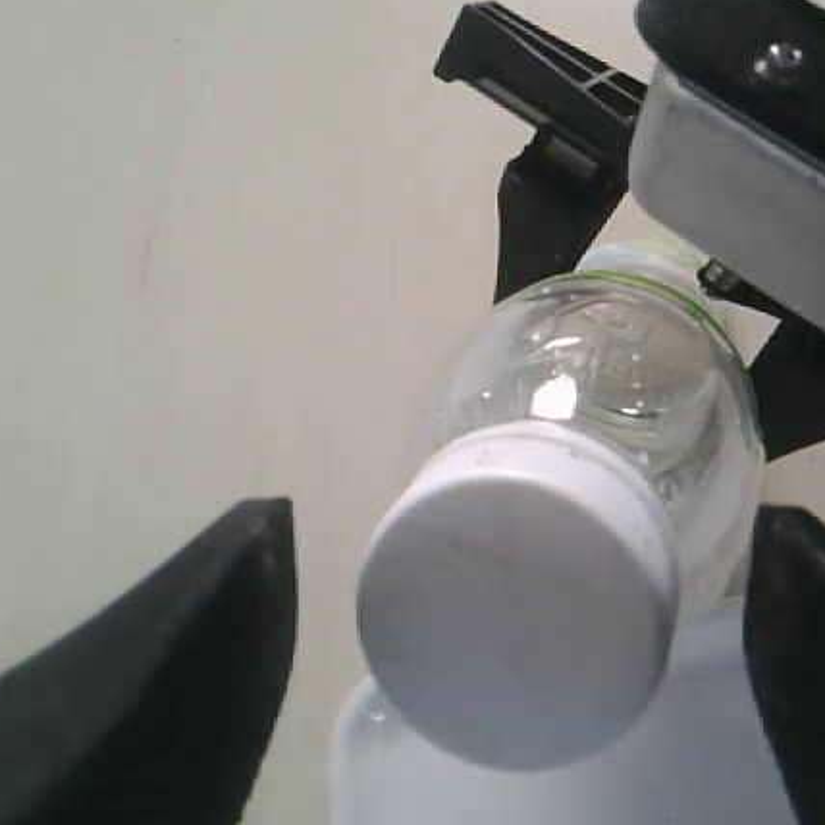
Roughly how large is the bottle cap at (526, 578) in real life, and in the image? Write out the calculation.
True size ≈ 4.2 cm
Opposite edges: (467, 758), (575, 432)
Apparent size = √((575 - 467)² + (758 - 432)²) = 343 px
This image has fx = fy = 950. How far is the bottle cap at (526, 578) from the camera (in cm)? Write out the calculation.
Depth = focal length × true size / apparent size = 950 × 4.2 / 343 = 11.6 cm
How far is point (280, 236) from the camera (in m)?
0.405
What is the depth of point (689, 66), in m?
0.142
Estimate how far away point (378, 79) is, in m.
0.421
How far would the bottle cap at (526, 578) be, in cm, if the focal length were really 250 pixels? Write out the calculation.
Depth = focal length × true size / apparent size = 250 × 4.2 / 343 = 3.1 cm
